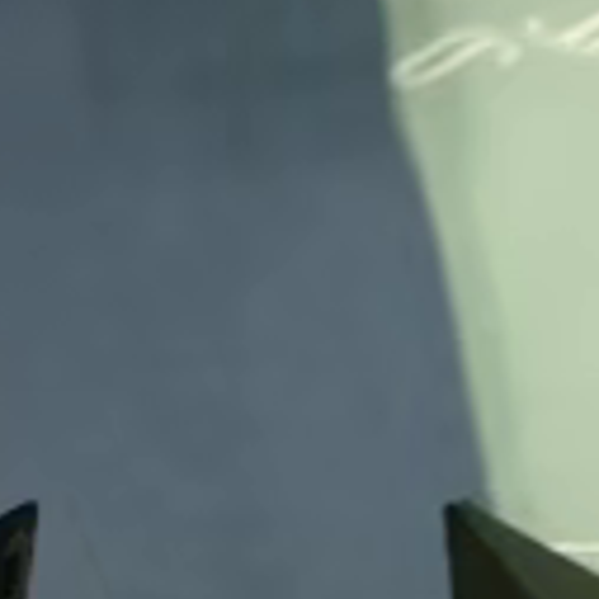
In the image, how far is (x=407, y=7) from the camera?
0.236m

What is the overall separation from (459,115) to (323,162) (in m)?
0.034

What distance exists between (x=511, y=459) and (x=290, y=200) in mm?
81

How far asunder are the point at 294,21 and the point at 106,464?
0.136 meters

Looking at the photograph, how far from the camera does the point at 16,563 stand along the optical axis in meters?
0.177

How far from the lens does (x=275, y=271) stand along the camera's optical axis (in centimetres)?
26.7

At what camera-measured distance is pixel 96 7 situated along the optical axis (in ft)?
0.851

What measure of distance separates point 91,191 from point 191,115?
0.036 meters

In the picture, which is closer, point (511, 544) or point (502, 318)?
point (511, 544)

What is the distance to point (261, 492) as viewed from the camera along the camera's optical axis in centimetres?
28.8

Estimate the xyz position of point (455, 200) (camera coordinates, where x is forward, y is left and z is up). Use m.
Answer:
(0.245, -0.035, 0.022)

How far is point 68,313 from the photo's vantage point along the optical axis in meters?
0.293

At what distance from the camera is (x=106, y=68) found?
0.264 meters

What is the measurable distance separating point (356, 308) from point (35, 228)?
91 millimetres

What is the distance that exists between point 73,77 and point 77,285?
5.6 centimetres

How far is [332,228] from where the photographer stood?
258mm

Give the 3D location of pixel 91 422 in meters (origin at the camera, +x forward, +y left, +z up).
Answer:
(0.301, 0.058, -0.035)

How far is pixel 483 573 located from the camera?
0.577ft

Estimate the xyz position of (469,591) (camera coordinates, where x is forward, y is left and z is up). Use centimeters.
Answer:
(18.4, -2.9, -4.9)

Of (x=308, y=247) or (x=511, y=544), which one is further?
(x=308, y=247)
